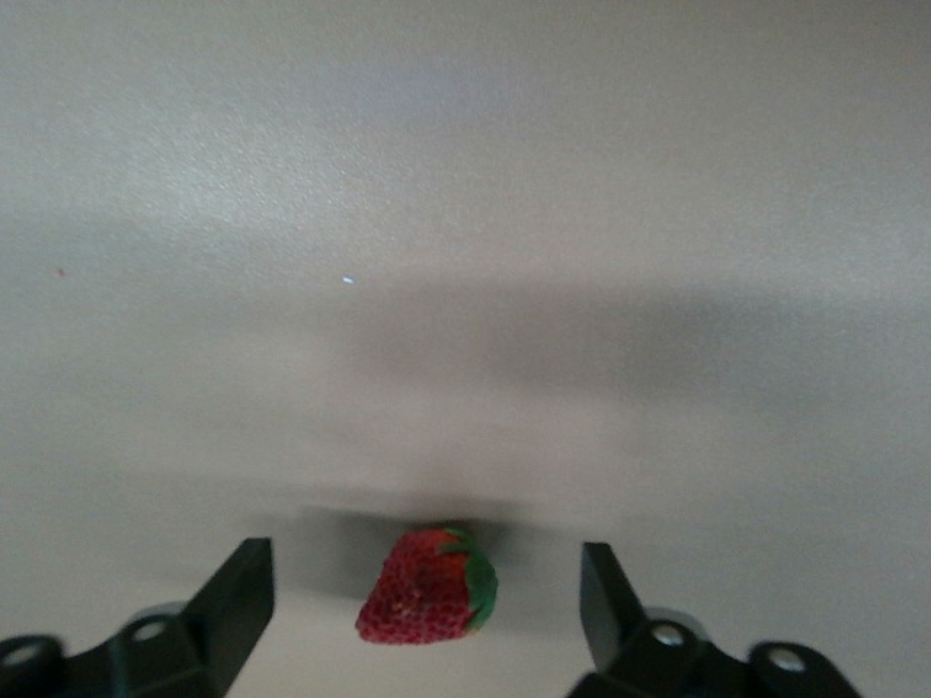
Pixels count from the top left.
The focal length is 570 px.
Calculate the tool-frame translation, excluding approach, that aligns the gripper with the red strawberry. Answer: Right: 0.1 cm, down: 0.2 cm
